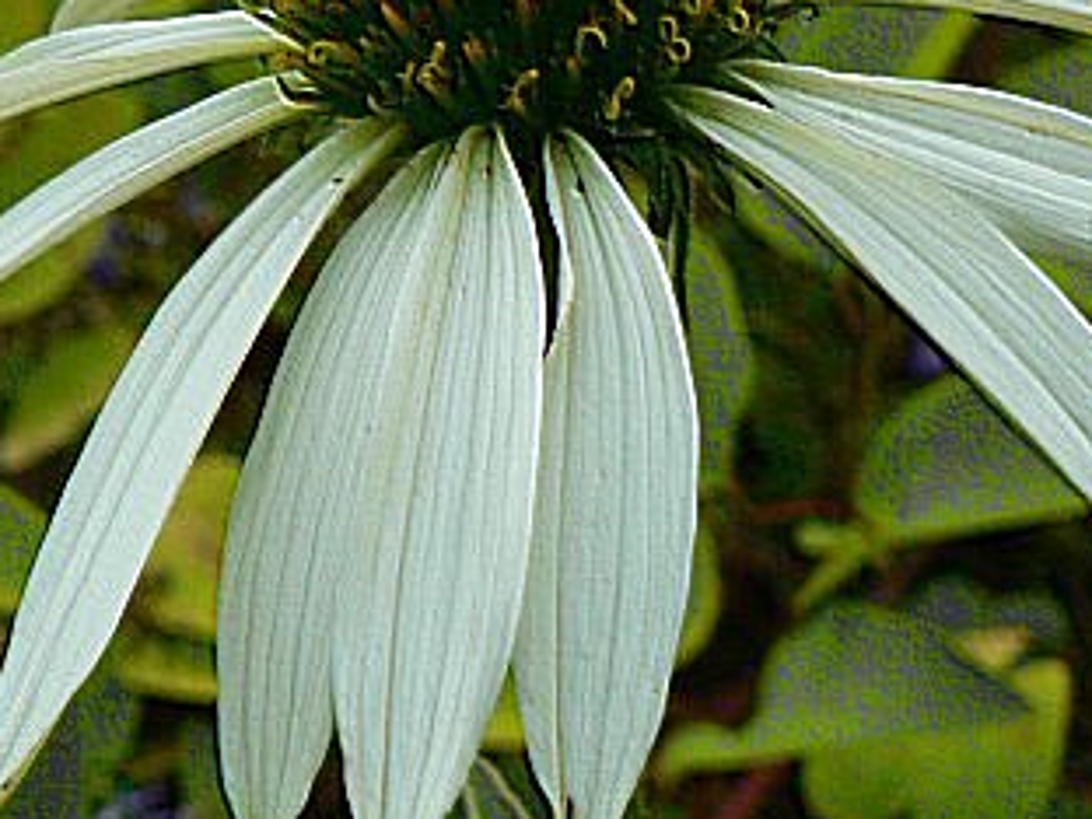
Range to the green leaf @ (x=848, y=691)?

Looks like 293 mm.

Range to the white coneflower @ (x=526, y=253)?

Looks like 231 mm.

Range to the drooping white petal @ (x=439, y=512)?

Looks like 215 mm.

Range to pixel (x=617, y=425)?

Looks like 219 mm.

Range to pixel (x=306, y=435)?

Looks like 224 mm.

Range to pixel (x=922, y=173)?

Looks like 233 mm.

